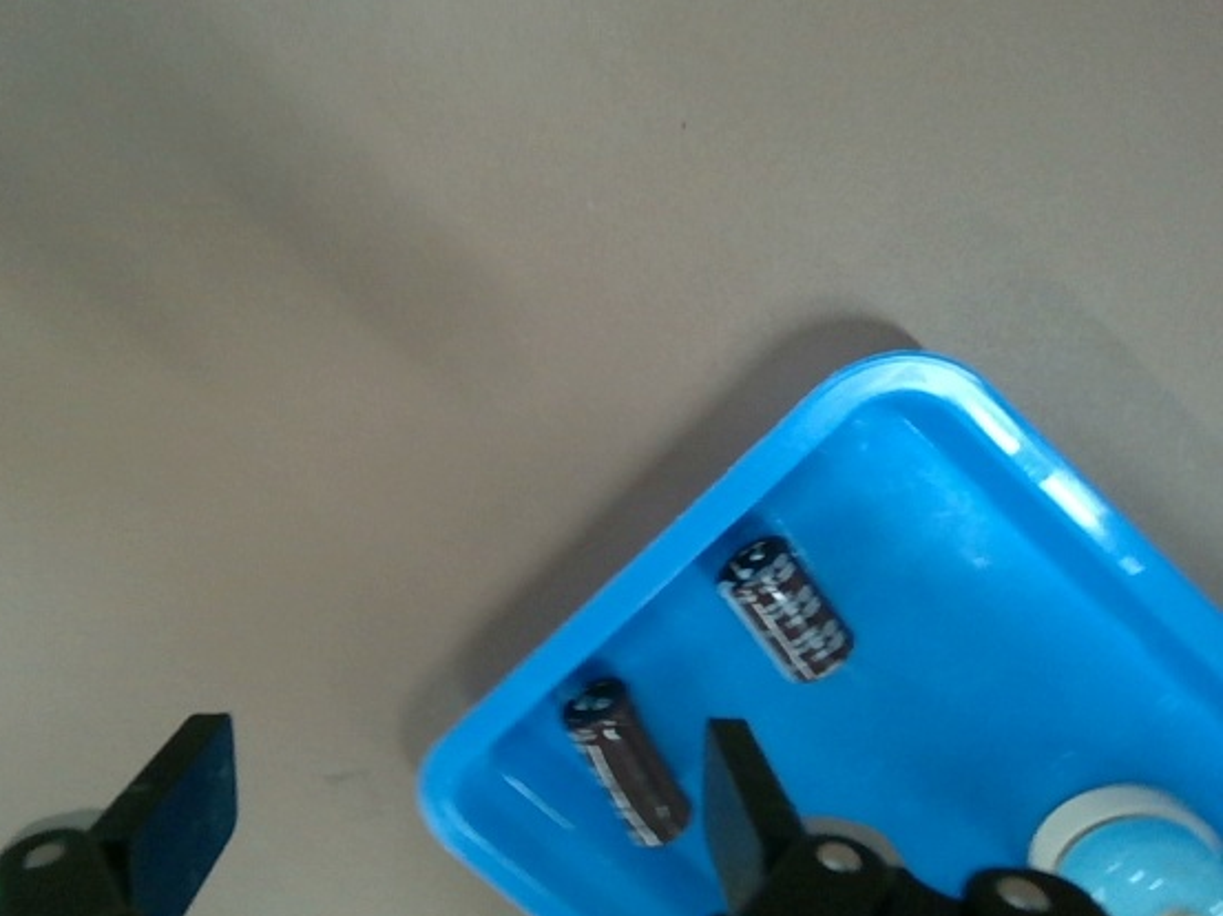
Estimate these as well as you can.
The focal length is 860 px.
Find the true width of the dark cylindrical capacitor at x=607, y=729. [centimetres] Reply in plain English.
The dark cylindrical capacitor at x=607, y=729 is roughly 2.4 cm across.
What is the longest measurement of the dark cylindrical capacitor at x=607, y=729? [centimetres] Reply in plain English.
Physically, the dark cylindrical capacitor at x=607, y=729 is about 6.6 cm in length.
What depth would a depth sensor at the camera report for the dark cylindrical capacitor at x=607, y=729? [centimetres] Reply in plain English.
The dark cylindrical capacitor at x=607, y=729 has a depth from the camera of 31.9 cm.
Work out how far the dark cylindrical capacitor at x=607, y=729 is from the tray at x=1033, y=667. [centimetres] Reply in plain English.
The distance separating the dark cylindrical capacitor at x=607, y=729 and the tray at x=1033, y=667 is roughly 16.4 cm.
